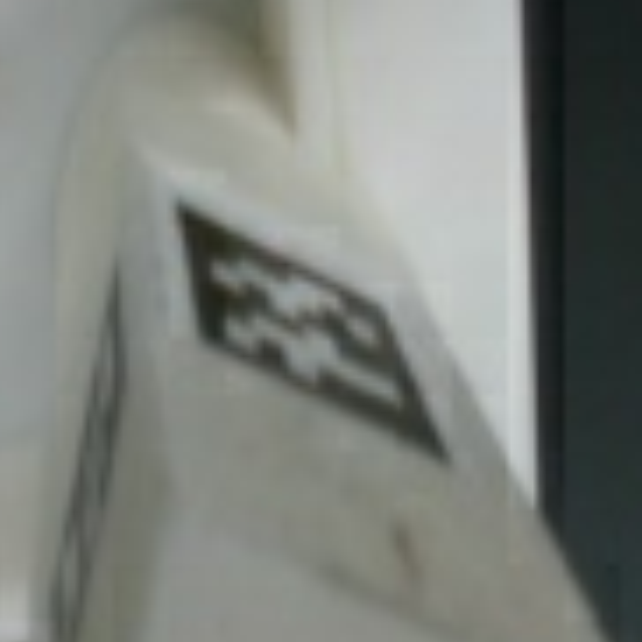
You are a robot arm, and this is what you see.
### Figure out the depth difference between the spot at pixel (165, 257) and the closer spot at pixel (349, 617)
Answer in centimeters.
2.4 centimeters

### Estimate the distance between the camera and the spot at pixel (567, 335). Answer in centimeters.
16.5 centimeters

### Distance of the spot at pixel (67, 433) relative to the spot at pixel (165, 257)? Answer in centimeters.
2.3 centimeters

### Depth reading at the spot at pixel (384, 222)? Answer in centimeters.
12.2 centimeters

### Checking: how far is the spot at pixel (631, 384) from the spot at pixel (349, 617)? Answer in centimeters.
11.6 centimeters

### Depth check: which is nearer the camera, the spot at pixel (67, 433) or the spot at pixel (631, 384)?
The spot at pixel (67, 433)

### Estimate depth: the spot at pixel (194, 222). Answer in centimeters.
9.4 centimeters

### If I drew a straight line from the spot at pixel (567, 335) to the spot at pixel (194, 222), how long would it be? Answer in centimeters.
8.5 centimeters

